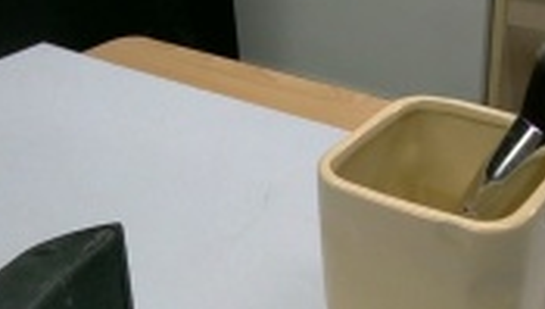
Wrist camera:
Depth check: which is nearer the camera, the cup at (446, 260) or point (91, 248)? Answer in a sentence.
In the comparison between the cup at (446, 260) and point (91, 248), the closer to the camera is point (91, 248).
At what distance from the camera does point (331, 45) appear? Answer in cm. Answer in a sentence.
Seen from the camera, point (331, 45) lies at a depth of 182.8 centimetres.
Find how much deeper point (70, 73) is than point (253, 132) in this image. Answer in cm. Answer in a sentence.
From the camera, point (70, 73) is more distant than point (253, 132) by 12.7 centimetres.
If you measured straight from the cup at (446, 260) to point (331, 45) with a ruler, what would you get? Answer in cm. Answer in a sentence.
Taking depth into account, the cup at (446, 260) and point (331, 45) are 164.9 centimetres apart.
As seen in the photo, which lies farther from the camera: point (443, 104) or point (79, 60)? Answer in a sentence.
Between point (443, 104) and point (79, 60), the more distant from the lens is point (79, 60).
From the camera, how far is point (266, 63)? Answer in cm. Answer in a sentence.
The camera's distance to point (266, 63) comes out to 202.6 centimetres.
